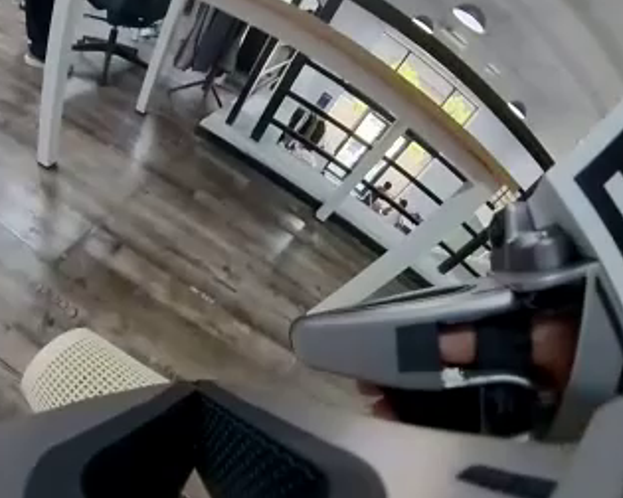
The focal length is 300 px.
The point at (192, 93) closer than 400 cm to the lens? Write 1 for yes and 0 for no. 1
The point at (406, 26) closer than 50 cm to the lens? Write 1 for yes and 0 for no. 0
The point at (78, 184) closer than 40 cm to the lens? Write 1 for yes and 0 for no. 0
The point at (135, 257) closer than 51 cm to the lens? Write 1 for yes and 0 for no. 0
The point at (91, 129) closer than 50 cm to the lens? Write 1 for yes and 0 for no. 0
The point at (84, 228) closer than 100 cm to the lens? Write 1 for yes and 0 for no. 1
